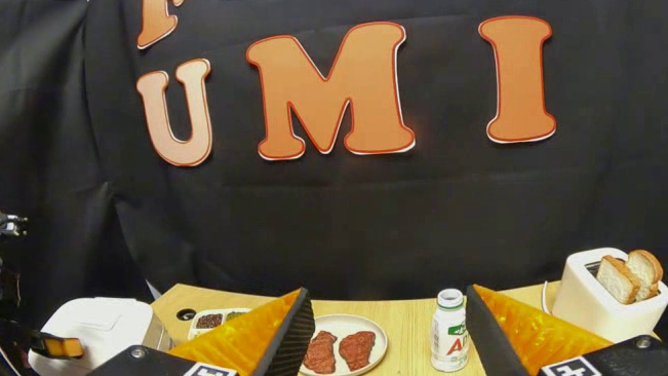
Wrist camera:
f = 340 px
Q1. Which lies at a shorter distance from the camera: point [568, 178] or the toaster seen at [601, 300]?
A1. The toaster seen at [601, 300].

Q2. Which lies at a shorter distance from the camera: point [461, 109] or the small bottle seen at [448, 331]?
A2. The small bottle seen at [448, 331].

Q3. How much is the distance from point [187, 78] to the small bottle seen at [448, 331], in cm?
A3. 84.7 cm.

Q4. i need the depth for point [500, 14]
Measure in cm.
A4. 52.0 cm.

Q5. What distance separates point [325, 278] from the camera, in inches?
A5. 32.9 in.

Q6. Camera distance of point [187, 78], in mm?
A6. 754 mm.

